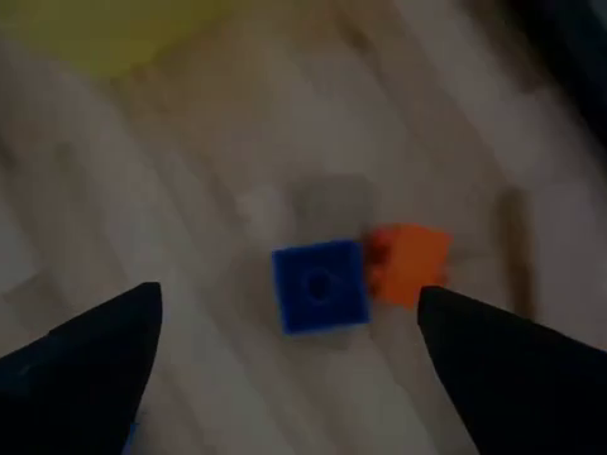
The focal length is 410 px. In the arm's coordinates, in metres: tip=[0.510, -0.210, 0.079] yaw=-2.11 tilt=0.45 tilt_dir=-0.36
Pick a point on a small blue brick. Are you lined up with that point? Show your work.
Small blue brick: pixel (320, 286)
Where the gripper would land: (294, 289)
Gap right in the image: about 0.010 m
Gap up in the image: about 0.001 m
Image right, in the arm's axes = (cos(yaw), sin(yaw)) = (cos(-2.11), sin(-2.11)) = (-0.513, -0.858)
Image up, in the arm's axes = (-sin(yaw), cos(yaw)) = (0.858, -0.513)
Move = gap right * image right + gap up * image up = 0.010 * (-0.513, -0.858) + 0.001 * (0.858, -0.513) = (-0.004, -0.009) m
New position = tip + move = (0.510, -0.210) + (-0.004, -0.009) = (0.506, -0.219) m
Distance to move = sqrt((-0.004)^2 + (-0.009)^2) = 0.010 m
Lined up (within 0.02 m)? 0.010 < 0.02, so yes
